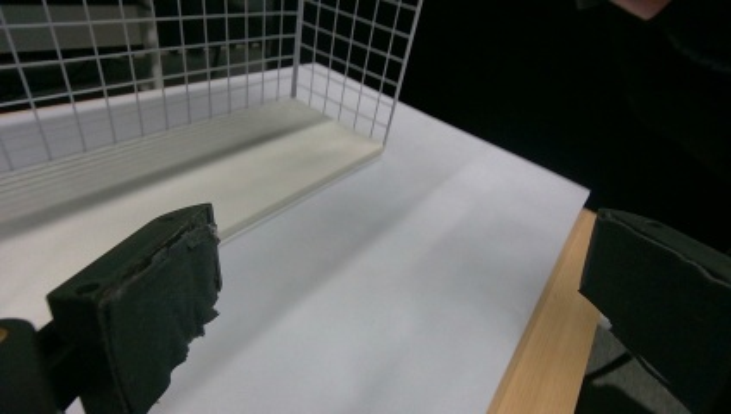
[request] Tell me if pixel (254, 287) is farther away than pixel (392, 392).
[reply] Yes
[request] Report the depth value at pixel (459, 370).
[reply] 253 mm
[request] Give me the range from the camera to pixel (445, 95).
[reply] 804 mm
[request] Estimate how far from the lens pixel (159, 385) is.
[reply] 66 mm
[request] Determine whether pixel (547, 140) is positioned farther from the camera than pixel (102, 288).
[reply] Yes
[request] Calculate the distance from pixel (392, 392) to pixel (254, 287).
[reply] 119 mm
